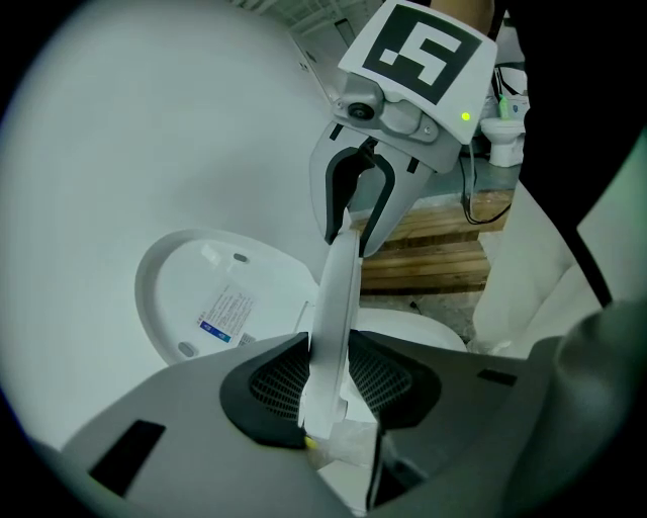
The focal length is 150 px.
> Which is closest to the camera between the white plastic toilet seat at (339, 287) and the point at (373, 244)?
The white plastic toilet seat at (339, 287), it seems.
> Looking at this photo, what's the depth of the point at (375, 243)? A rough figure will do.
13 cm or so.
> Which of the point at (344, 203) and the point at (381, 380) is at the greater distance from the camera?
The point at (344, 203) is the more distant one.
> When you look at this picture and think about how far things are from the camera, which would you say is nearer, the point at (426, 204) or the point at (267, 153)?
It looks like the point at (267, 153) is nearer.
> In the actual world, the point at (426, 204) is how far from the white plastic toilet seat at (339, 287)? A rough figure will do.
Best guess: 137 cm.
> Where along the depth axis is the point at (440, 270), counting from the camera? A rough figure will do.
It's roughly 84 cm from the lens.
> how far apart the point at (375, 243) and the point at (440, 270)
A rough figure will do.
100 cm
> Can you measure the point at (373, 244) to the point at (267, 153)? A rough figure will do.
Just about 72 cm.
